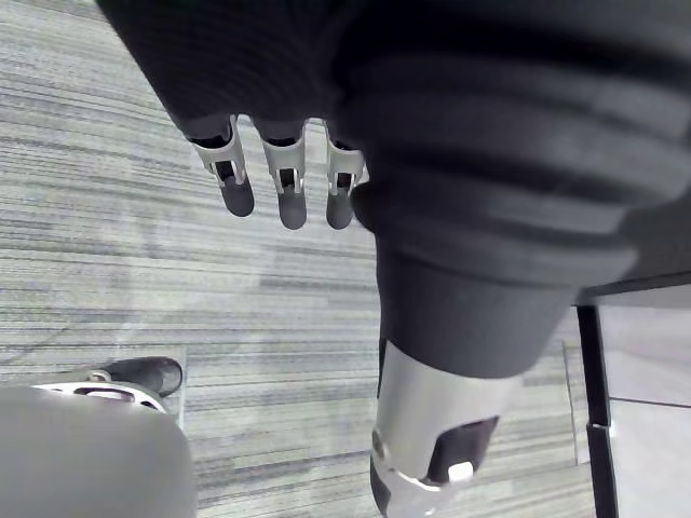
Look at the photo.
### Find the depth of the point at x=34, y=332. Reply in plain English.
Seen from the camera, the point at x=34, y=332 lies at a depth of 45.5 cm.

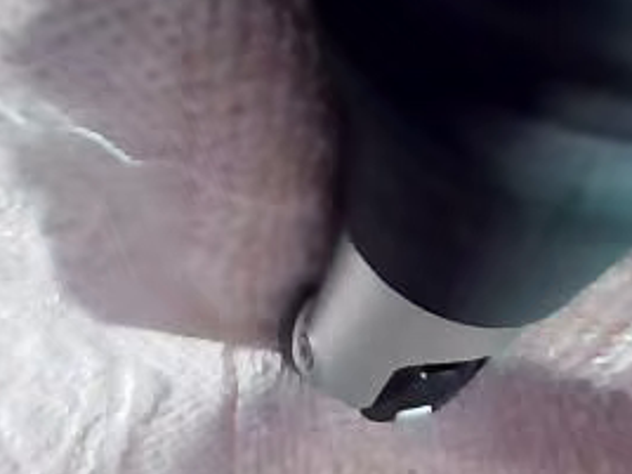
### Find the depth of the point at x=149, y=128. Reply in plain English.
Seen from the camera, the point at x=149, y=128 lies at a depth of 9.3 cm.

